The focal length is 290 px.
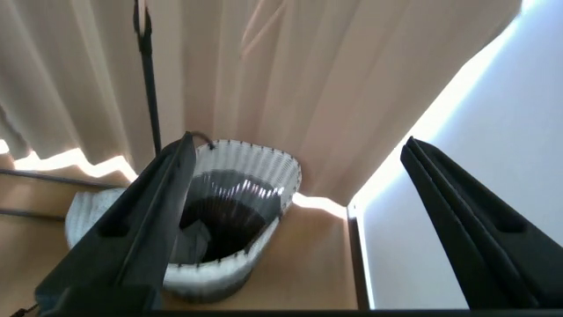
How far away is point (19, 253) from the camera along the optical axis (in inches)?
37.72

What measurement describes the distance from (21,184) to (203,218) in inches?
28.20

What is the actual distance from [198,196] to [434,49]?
34.29 inches

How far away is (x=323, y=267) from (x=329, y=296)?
0.394 ft

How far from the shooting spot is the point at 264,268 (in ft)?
3.739

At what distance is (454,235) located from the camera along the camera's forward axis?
0.468 feet

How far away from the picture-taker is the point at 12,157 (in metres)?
1.125

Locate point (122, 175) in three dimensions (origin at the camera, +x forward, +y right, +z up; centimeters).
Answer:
(121.6, -68.4, -6.7)

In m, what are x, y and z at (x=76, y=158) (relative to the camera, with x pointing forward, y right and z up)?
(1.192, -0.868, 0.008)

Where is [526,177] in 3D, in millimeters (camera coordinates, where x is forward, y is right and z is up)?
(620, 528, -38)

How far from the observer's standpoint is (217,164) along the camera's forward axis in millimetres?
955

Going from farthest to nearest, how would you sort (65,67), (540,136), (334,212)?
(334,212) → (65,67) → (540,136)

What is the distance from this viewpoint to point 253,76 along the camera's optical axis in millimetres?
860

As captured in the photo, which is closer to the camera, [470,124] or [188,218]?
[470,124]

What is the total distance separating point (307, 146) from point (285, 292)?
566 millimetres

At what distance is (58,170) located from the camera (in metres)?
1.162

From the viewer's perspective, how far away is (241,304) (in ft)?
3.389

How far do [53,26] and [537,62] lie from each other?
3.988 feet

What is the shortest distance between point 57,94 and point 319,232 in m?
1.117

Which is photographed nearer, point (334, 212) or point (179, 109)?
point (179, 109)

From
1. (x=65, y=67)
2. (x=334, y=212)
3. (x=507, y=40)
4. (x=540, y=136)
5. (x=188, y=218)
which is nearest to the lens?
(x=540, y=136)

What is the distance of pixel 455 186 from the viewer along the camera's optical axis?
0.505ft

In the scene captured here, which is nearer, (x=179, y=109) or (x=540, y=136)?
(x=540, y=136)
